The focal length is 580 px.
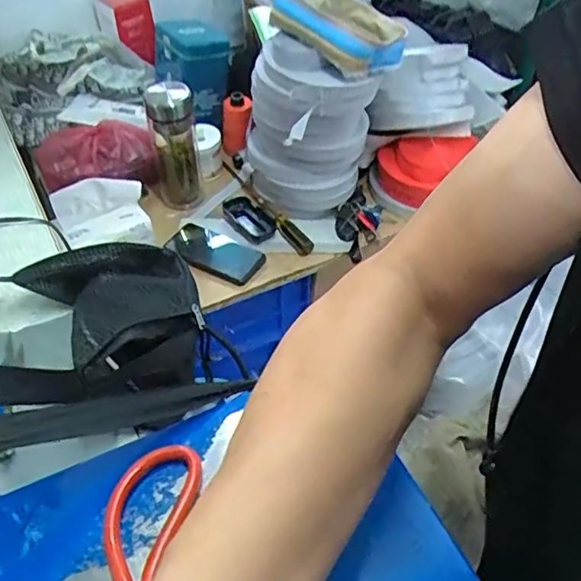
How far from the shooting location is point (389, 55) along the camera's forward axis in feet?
2.853

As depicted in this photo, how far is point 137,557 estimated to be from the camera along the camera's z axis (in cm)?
35.2

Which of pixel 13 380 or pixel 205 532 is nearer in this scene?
pixel 205 532

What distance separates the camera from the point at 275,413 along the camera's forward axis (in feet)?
0.912

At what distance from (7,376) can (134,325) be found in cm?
9.7

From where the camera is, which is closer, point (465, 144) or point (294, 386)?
point (294, 386)

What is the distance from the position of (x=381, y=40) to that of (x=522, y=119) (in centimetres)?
66.6

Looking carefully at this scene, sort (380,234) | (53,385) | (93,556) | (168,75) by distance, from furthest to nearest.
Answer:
(168,75) → (380,234) → (53,385) → (93,556)

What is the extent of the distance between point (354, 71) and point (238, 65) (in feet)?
1.786

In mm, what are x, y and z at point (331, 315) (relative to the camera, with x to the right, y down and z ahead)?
(22, 13, 311)

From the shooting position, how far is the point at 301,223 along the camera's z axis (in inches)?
40.49

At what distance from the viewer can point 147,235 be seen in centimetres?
93.2

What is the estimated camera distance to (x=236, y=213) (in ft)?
3.353

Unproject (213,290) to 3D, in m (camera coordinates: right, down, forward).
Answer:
(-0.115, -0.001, 0.870)

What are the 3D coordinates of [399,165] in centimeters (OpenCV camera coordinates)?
(18.8, -21.6, 100.2)

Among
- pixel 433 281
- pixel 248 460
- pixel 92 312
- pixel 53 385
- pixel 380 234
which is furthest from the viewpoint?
pixel 380 234

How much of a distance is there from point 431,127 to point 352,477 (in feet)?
2.819

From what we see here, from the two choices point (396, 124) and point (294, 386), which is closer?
point (294, 386)

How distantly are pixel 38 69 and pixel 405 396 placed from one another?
1264mm

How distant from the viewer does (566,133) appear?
0.864ft

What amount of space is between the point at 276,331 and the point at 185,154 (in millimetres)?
355

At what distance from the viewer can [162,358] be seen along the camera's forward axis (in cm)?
46.5

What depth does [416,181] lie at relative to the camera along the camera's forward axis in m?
1.002
